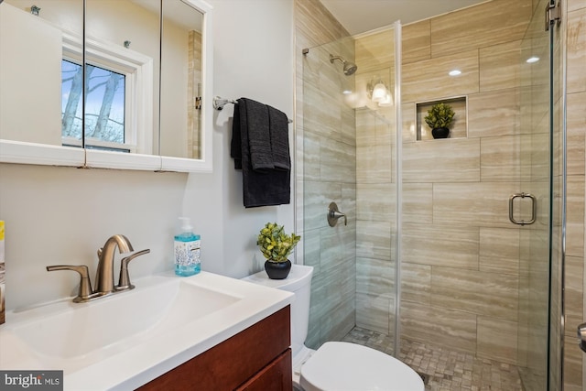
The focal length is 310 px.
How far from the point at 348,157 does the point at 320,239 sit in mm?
574

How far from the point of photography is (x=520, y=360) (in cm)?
203

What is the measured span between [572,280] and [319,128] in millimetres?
1450

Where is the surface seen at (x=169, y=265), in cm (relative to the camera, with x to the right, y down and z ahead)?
(-45, 25, 114)

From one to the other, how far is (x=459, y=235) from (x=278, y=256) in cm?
151

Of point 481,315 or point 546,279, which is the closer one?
point 546,279

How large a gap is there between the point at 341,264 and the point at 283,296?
1285mm

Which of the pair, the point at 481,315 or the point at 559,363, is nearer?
the point at 559,363

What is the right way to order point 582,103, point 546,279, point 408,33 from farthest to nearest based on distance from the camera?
point 408,33 → point 546,279 → point 582,103

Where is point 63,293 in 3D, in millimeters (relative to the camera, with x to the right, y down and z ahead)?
(-629, 269, 860)

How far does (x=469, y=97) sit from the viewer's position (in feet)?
7.31

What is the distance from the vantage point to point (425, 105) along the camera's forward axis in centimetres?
244

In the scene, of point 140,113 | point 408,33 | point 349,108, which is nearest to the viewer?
point 140,113

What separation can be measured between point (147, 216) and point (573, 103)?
1.68 meters

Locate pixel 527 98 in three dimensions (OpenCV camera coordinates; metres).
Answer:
(1.39, -0.57, 1.85)

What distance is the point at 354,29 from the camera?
2531 mm

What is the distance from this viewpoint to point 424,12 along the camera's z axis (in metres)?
2.28

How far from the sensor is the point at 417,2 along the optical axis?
2148mm

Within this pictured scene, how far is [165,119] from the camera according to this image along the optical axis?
109cm

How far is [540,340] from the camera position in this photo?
5.19ft

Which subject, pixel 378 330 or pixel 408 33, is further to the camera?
pixel 408 33

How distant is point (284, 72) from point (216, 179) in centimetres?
85

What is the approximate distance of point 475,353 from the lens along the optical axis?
2.22 meters
